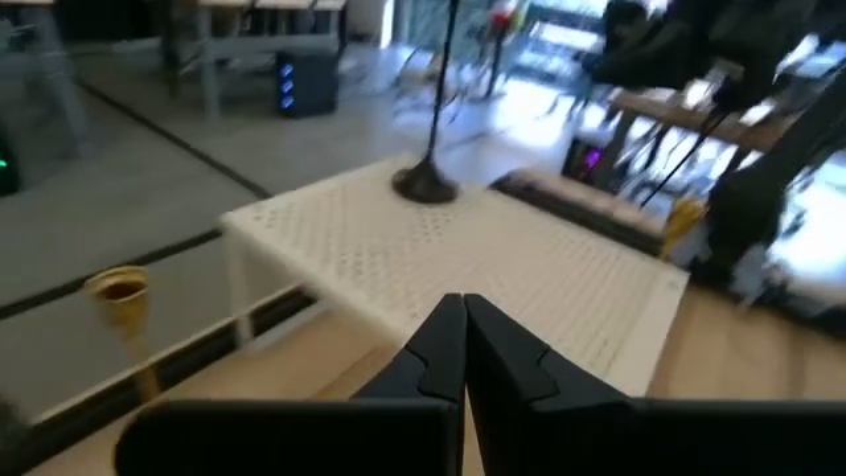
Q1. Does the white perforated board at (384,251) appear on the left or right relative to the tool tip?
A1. Left

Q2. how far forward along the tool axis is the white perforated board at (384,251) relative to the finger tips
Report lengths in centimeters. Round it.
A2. ~23 centimeters

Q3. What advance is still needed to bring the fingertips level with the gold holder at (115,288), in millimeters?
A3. ~140 millimeters

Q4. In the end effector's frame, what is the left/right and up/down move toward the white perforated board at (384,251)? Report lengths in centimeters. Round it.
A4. Left by 4 centimeters, then down by 7 centimeters

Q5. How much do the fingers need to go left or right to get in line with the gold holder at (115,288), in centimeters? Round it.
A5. Left by 20 centimeters

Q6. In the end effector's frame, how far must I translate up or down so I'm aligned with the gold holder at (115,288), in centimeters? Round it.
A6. Down by 6 centimeters

